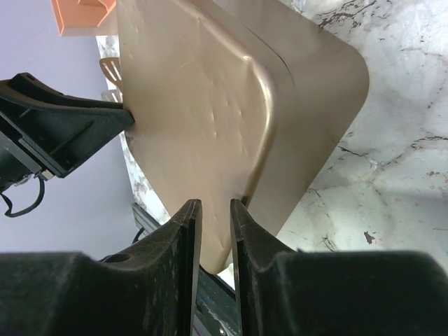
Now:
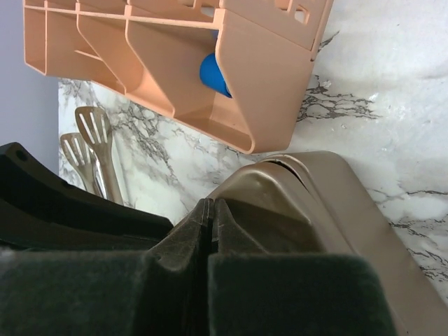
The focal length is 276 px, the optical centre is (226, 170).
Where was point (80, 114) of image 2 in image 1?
[104, 63]
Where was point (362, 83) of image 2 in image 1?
out of view
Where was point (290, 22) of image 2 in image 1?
out of view
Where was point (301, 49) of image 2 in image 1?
out of view
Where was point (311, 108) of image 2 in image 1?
out of view
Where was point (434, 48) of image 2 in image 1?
out of view
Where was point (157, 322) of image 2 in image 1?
on the gripper
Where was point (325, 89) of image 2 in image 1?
out of view
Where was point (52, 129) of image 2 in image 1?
hidden
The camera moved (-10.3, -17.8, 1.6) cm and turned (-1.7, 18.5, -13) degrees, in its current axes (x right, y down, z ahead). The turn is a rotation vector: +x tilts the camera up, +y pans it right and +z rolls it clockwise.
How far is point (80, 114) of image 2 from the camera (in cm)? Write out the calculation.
Same point in image 1: (104, 63)
Lens distortion: small
Without the rotation = (104, 63) rotated by (1.7, -18.5, 13) degrees = (11, -13)
Parallax in y = -13 - 114 = -127 px
Pixels from centre = -13 - 170 = -183 px
Depth = (focal length * move down - pixels from centre * move ahead) / parallax = (276 * (-17.8) - (-183) * 1.6) / (-127) = (-4912.8 - (-292.8)) / (-127) = -4620 / (-127) = 36.4 cm
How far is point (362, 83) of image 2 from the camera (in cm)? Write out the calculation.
Same point in image 1: out of view, so can't triangulate
Estimated depth: about 16.2 cm
